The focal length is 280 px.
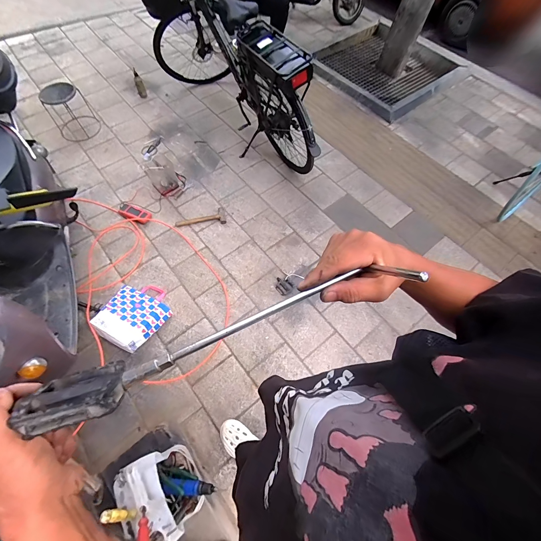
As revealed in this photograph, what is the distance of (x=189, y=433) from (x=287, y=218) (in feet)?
4.192

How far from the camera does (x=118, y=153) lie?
6.543 feet

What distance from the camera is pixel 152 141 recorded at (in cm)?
202.1

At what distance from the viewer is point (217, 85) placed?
7.300 feet

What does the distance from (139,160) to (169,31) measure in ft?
3.184

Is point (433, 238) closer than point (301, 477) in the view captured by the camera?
No

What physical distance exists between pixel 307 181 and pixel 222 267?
831 millimetres

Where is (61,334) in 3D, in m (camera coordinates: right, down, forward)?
(-0.905, 0.279, 1.229)

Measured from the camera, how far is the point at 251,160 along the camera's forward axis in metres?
2.028

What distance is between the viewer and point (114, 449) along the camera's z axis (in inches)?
47.61

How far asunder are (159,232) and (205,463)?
49.42 inches

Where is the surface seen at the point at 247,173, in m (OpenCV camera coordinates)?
(-0.157, -0.672, 1.968)

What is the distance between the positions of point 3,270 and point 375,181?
6.810 feet

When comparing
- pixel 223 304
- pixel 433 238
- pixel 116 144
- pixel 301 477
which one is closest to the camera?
pixel 301 477

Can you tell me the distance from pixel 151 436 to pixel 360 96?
8.195ft

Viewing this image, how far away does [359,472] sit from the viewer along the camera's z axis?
221mm

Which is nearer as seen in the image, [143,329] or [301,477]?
[301,477]

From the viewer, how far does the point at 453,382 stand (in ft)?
0.809

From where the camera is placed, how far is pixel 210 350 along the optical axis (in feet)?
4.643

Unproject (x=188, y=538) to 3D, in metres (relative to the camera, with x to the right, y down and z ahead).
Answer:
(-0.281, 0.920, 0.974)

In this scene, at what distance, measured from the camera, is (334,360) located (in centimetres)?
142.2

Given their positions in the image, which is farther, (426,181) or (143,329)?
(426,181)

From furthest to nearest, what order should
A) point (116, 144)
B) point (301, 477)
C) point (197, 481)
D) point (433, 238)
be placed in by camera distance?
point (116, 144) > point (433, 238) > point (197, 481) > point (301, 477)
